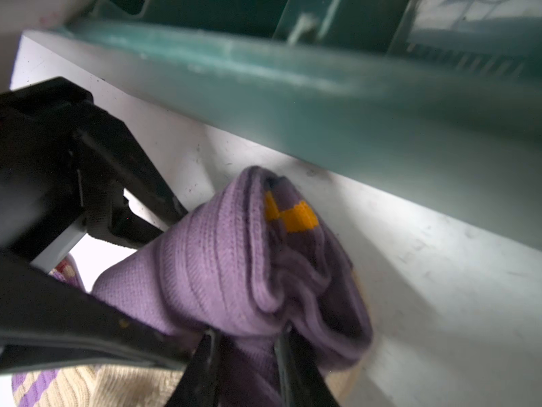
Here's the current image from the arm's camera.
More than 0.17 m between the camera and pixel (x=348, y=242)? Answer: no
Please report the distance between the lens and pixel (x=421, y=35). Give it in meters. Answer: roughly 0.096 m
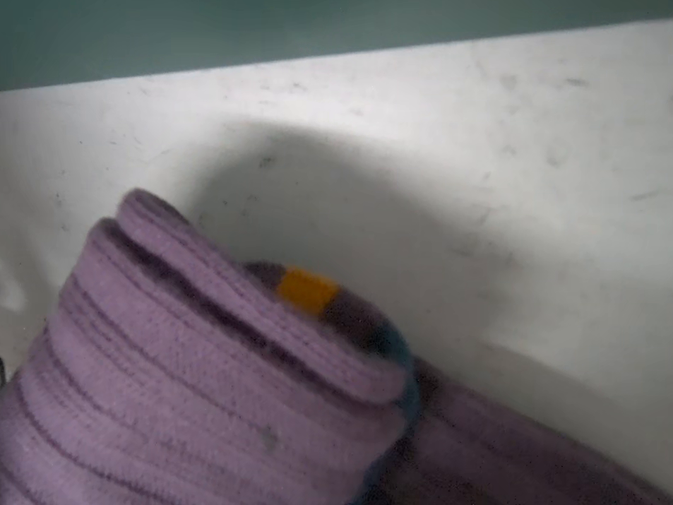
More than 0.06 m between the camera and pixel (x=454, y=286)? Answer: yes
Please report the distance between the lens and pixel (x=181, y=417). Give it in meters. Answer: roughly 0.077 m
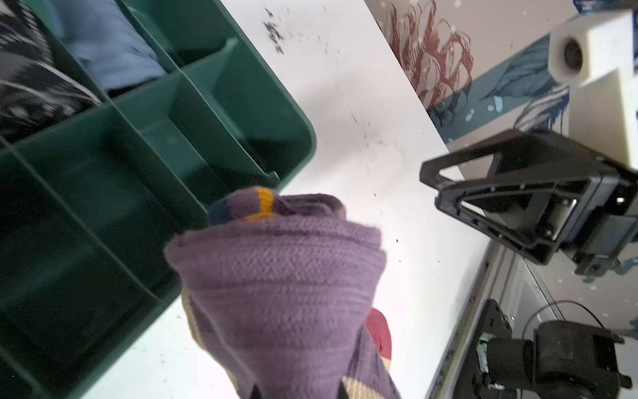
More than 0.2 m between the camera and pixel (x=354, y=8)? Answer: yes
Please report the distance between the lens and pixel (x=181, y=341). Give it in meters. Answer: roughly 0.215 m
